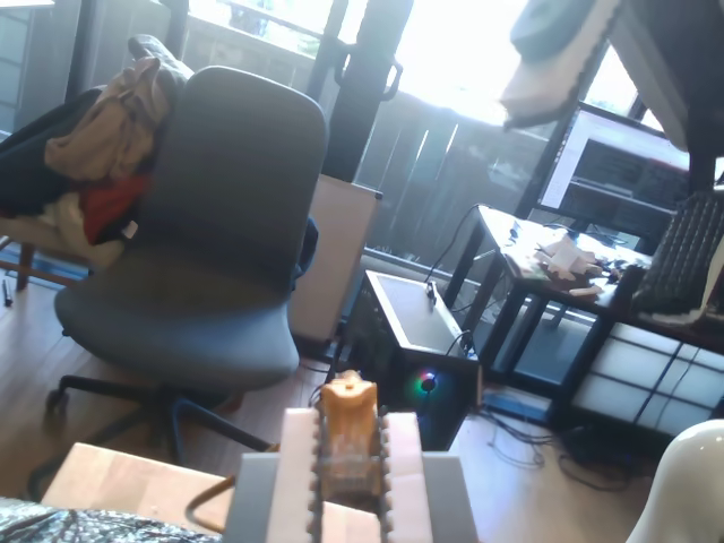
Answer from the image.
Which of the office chair at pixel column 205, row 260 and the plug at pixel column 347, row 405 is the camera farther from? office chair
Which has the lower depth value, the desk at pixel column 543, row 260 or pixel column 427, row 511? pixel column 427, row 511
Let me check the distance from the office chair at pixel column 205, row 260 to the desk at pixel column 543, row 260. Answer in m. Roughly is fine. Leave out the unit. 0.9
How far back from the lens is pixel column 575, row 243? Answer in m. Roughly is fine. Leave out the unit. 2.0
Pixel column 97, row 52 is how far from the camera? Answer in m. Roughly is fine. Leave out the unit. 2.3
does pixel column 390, row 336 sit further than 1 m away from the lens
Write 1 for yes and 0 for no. 1
Distance from camera to pixel column 451, row 100: does it exceed 2 m? Write 1 for yes and 0 for no. 1
At what distance from the camera does pixel column 541, row 471 appear? Answer in m. Roughly is fine. Leave out the unit. 2.5
